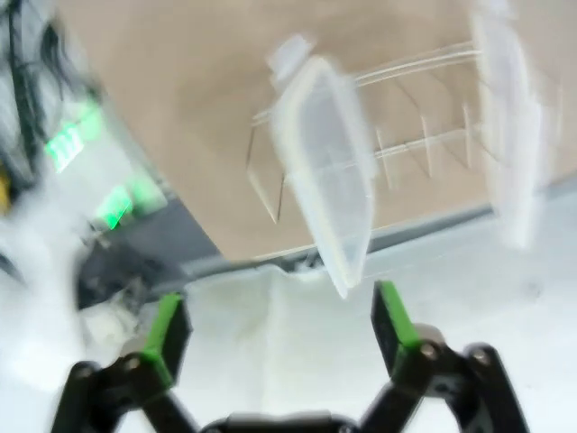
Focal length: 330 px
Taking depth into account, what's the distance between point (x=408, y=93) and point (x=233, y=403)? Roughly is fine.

roughly 1.40 m

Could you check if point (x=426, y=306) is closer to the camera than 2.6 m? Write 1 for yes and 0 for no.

1

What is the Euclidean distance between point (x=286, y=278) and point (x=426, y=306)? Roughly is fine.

roughly 0.73 m

